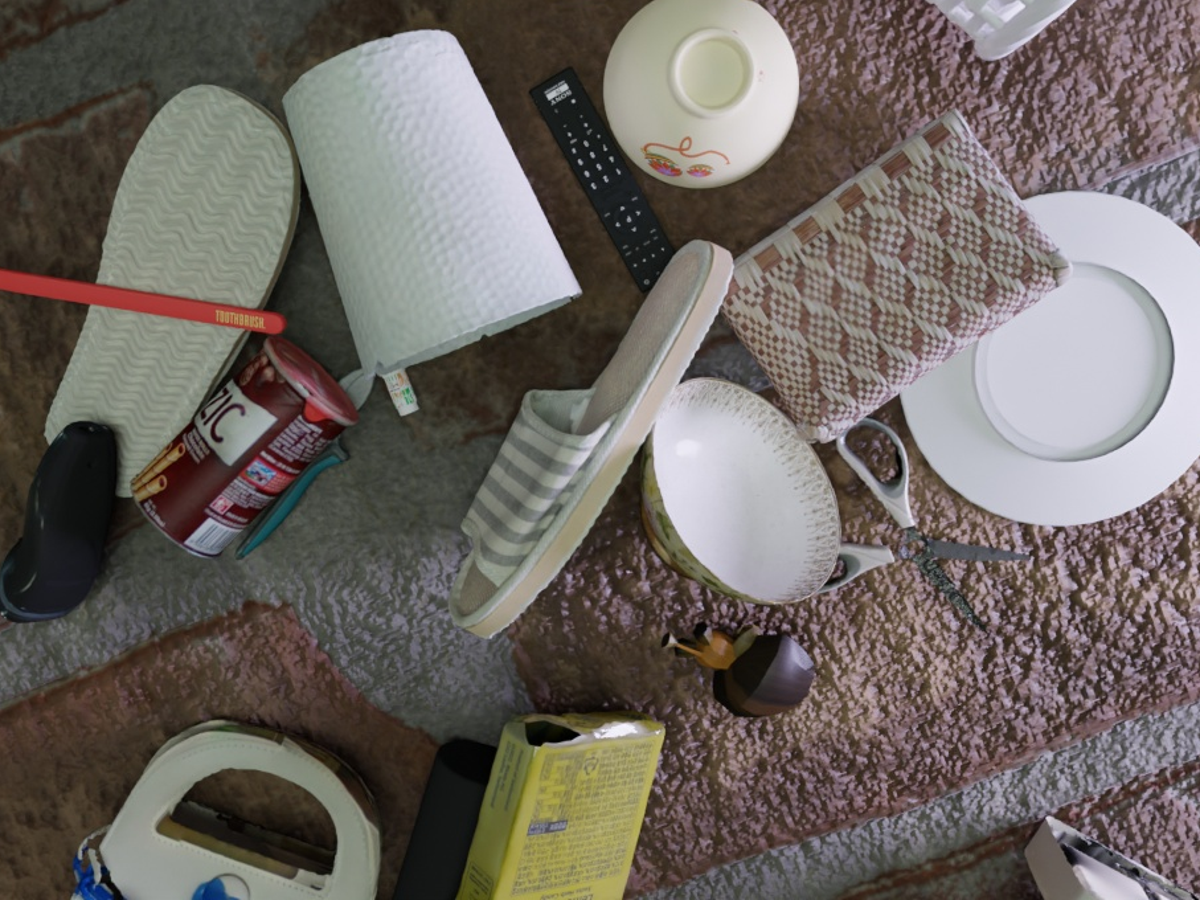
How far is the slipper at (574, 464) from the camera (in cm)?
71.5
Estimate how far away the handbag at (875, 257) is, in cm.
72.7
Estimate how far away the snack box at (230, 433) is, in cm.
71.9
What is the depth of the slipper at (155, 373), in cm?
73.3
